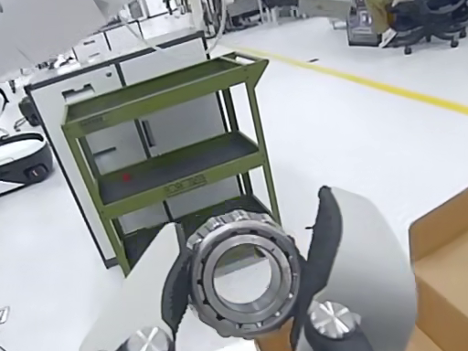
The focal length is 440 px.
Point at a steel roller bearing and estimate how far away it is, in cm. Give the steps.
Pixel: (241, 228)
Edges: (241, 210), (249, 337)
Apparent size = √((249 - 241)² + (337 - 210)²) = 127 px
Physical size ≈ 3.5 cm
Depth = focal length · physical size / apparent size = 440 · 3.5 / 127 = 12.1 cm
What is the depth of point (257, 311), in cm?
11.6
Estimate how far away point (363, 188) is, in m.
1.962
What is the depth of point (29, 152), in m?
3.192
